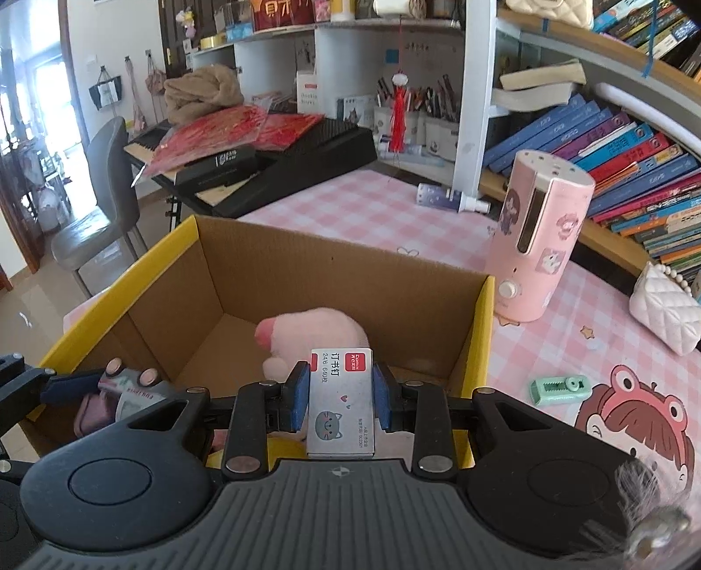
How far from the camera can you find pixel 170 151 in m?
0.680

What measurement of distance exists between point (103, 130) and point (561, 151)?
1.623 meters

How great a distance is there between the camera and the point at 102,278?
5.146 ft

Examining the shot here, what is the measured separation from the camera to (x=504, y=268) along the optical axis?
11.28 inches

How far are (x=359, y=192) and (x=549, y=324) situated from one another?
0.357 m

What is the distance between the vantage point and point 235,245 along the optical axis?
0.252 m

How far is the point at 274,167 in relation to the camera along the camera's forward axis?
1.751ft

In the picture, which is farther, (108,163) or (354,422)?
(108,163)

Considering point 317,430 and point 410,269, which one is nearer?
point 317,430

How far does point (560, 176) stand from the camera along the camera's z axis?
0.207 metres

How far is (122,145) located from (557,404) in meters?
1.482

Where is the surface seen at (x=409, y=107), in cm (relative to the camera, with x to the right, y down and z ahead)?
(16.0, -41.1, 63.9)

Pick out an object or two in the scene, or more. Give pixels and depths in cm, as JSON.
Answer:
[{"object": "carton", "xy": [346, 276], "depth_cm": 22.7}]

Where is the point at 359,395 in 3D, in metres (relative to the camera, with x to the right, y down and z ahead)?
(0.008, 0.041, 0.124)

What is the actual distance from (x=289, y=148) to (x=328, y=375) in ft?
1.767

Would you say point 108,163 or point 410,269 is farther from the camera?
point 108,163

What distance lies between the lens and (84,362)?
166 millimetres

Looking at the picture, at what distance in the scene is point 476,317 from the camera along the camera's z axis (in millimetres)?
184
